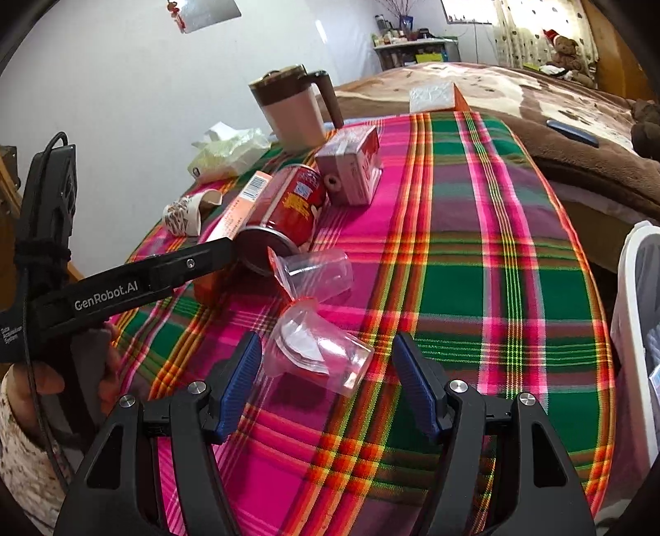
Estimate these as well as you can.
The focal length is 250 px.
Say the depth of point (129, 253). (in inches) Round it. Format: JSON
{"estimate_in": 39}
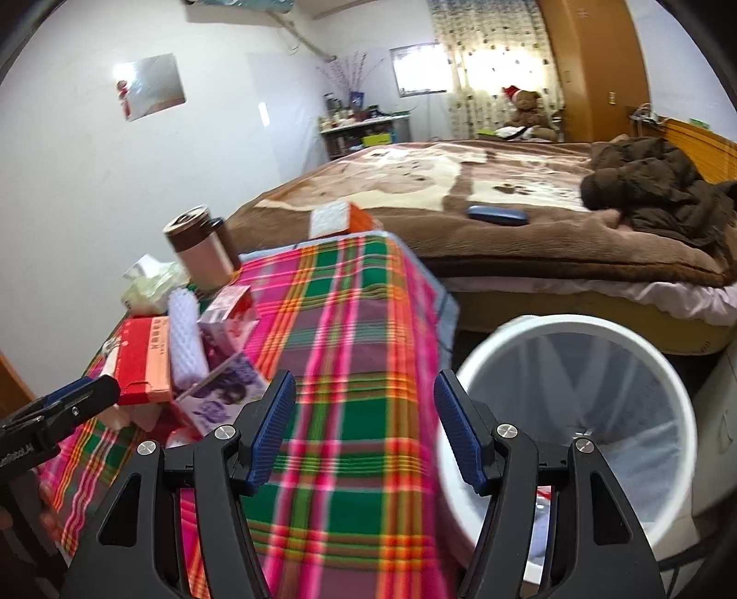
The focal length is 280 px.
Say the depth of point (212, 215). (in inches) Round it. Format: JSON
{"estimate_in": 57}
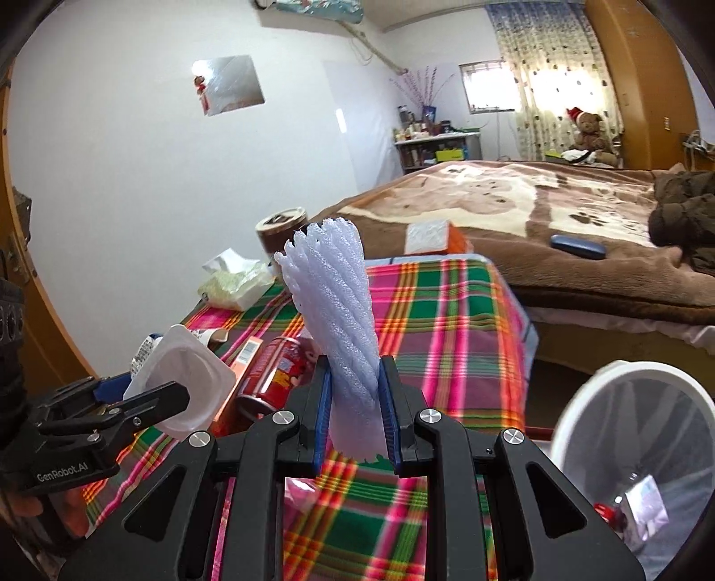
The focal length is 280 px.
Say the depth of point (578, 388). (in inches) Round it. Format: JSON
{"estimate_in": 17}
